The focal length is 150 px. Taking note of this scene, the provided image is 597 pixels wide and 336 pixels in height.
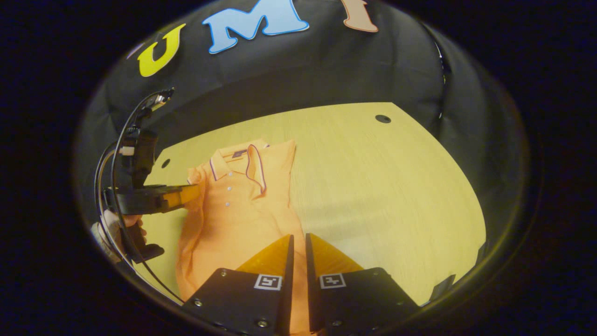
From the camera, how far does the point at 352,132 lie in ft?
1.298

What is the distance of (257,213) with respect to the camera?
0.848 ft

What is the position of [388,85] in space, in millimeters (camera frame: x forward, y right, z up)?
(437, 369, 403)

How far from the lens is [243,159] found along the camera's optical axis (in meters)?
0.378

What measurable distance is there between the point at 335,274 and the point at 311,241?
62mm

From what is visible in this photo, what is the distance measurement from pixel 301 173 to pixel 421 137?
39.1 cm

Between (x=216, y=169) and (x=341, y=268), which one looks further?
(x=216, y=169)

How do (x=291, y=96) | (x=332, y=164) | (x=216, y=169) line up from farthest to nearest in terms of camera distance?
(x=291, y=96)
(x=216, y=169)
(x=332, y=164)

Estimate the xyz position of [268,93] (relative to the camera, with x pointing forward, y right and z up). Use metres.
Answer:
(0.467, -0.110, 0.323)

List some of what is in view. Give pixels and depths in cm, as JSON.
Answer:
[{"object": "shirt", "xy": [238, 205], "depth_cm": 27.8}, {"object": "table", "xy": [382, 196], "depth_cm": 24.3}]

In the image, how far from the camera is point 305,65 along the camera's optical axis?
388 millimetres

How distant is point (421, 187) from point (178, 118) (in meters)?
0.867

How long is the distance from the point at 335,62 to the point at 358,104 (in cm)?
22.2

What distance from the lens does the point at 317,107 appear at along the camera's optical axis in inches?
21.26

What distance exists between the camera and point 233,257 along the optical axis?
0.197 m

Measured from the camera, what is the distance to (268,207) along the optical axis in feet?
0.854

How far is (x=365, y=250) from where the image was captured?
18.2cm

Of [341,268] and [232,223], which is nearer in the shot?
[341,268]
